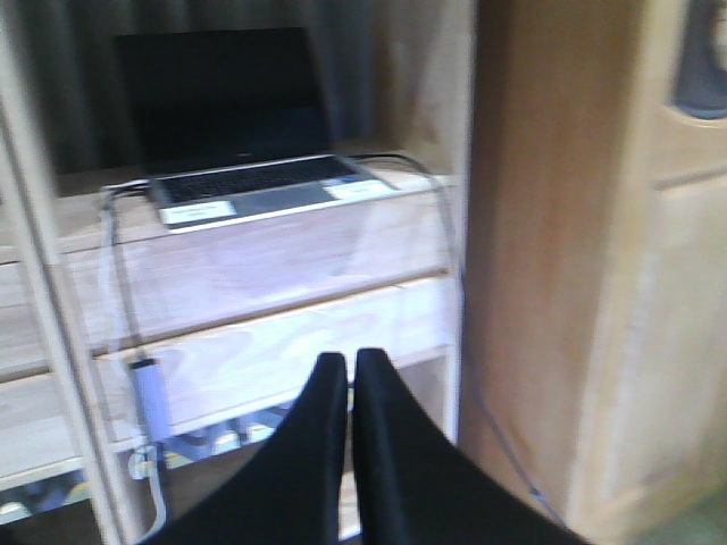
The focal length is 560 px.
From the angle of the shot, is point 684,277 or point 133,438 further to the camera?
point 684,277

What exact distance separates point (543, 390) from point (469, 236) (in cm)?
30.7

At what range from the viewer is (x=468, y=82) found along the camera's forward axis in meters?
0.815

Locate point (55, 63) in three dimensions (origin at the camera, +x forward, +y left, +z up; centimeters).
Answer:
(90.9, 47.2, 30.1)

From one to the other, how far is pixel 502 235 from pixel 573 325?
7.68 inches

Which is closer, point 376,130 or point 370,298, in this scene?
point 370,298

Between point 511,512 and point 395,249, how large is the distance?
0.809m

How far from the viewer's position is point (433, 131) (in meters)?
0.905

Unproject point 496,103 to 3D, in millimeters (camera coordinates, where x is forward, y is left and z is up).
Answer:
(930, -243, 242)

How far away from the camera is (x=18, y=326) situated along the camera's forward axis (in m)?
0.680

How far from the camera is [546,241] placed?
90.3 centimetres

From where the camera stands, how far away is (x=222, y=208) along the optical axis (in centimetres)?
72.4

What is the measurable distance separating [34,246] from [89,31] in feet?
1.440

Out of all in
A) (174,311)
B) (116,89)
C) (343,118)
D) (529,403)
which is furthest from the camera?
(343,118)

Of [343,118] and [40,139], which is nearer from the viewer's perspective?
[40,139]

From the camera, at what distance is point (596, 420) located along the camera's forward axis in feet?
3.102

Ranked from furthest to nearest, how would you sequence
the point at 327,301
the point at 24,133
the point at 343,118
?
the point at 343,118, the point at 327,301, the point at 24,133

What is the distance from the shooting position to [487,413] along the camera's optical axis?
117.1 cm

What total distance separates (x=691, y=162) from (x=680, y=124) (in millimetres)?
71

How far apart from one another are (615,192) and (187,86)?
64.5 centimetres

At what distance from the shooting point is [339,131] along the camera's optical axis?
1.140 metres

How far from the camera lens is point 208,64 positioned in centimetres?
88.8

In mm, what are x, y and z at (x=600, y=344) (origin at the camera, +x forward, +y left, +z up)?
(870, -386, -145)
